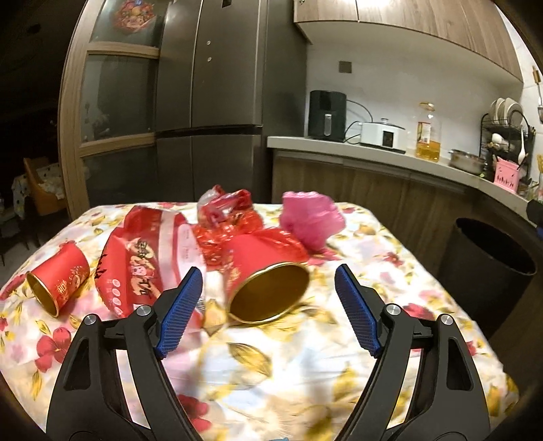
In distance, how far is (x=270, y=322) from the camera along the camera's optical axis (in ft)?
0.58

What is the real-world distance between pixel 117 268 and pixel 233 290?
0.356 feet

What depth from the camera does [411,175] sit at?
2.228 ft

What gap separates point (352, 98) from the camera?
111.6 cm

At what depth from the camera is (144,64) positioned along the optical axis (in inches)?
33.81

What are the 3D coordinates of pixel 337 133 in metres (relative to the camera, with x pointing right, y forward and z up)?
(0.382, 1.040, 0.458)

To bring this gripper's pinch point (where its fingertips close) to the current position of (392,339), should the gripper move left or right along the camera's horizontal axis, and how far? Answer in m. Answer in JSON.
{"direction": "right", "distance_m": 0.045}

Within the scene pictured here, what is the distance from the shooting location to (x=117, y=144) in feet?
2.87

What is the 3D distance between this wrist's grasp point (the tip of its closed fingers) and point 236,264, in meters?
0.06

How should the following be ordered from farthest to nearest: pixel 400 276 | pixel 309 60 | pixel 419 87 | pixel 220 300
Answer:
1. pixel 309 60
2. pixel 419 87
3. pixel 400 276
4. pixel 220 300

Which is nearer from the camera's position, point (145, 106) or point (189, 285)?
point (189, 285)

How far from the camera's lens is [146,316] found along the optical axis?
0.07 m

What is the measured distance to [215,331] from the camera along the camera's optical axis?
16.4 centimetres

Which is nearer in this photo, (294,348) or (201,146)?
(294,348)

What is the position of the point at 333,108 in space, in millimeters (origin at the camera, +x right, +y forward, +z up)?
(362, 1010, 605)

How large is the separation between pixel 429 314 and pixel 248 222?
264 mm

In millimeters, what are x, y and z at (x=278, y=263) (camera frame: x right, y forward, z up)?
(7, 164, -38)

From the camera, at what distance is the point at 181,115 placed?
909mm

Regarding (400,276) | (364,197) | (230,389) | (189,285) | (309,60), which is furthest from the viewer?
(309,60)

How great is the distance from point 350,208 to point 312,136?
747mm

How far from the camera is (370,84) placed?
3.373ft

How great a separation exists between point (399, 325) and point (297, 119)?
4.181 feet

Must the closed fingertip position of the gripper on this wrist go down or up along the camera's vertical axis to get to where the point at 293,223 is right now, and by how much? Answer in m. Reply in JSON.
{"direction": "up", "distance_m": 0.025}

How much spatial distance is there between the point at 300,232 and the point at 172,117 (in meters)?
1.03

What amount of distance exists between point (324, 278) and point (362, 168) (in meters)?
0.67

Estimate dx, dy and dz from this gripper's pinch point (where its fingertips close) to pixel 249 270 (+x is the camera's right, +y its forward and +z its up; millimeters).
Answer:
(-16, 33, -9)

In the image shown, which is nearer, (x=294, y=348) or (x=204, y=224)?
(x=294, y=348)
